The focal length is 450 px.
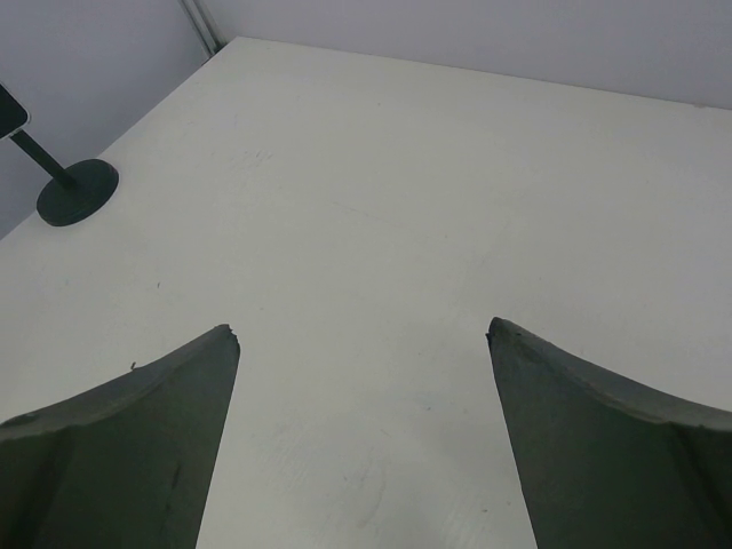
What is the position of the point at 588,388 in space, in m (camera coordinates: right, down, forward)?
(0.044, 0.022, 0.089)

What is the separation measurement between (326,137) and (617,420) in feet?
1.725

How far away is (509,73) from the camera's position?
533 millimetres

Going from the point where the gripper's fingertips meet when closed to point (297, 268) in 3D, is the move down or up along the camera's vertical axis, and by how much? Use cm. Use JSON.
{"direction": "up", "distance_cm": 3.0}

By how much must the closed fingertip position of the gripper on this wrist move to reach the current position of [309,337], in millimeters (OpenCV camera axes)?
(-50, 33, 246)

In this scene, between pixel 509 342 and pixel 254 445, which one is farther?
pixel 254 445

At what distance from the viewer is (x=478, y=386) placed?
338mm

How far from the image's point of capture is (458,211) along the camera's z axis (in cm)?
43.7

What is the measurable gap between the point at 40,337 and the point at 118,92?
1.472 ft

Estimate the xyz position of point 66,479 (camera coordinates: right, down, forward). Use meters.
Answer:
(-0.045, 0.030, 0.066)

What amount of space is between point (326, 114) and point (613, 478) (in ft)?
1.865

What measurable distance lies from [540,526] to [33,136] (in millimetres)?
811

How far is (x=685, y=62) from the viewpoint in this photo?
0.420m

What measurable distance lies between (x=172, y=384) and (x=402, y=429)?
25.8 centimetres

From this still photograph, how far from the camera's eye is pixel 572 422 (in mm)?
90

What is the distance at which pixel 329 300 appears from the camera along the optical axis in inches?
16.30

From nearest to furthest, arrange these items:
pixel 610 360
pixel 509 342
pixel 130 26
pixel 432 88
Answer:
pixel 509 342
pixel 610 360
pixel 432 88
pixel 130 26

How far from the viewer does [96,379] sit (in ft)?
1.396

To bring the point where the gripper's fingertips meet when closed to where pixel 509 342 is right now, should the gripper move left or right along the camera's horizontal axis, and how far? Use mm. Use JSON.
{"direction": "right", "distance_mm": 43}

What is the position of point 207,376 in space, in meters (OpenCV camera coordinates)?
(-0.044, 0.026, 0.122)

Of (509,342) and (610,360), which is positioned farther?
(610,360)

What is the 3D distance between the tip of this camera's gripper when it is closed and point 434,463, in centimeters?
20.5

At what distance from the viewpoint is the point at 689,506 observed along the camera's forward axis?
0.060 m

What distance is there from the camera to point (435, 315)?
380 millimetres

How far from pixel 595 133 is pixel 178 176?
0.495 m

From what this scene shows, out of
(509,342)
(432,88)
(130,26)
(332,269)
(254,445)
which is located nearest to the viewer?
(509,342)
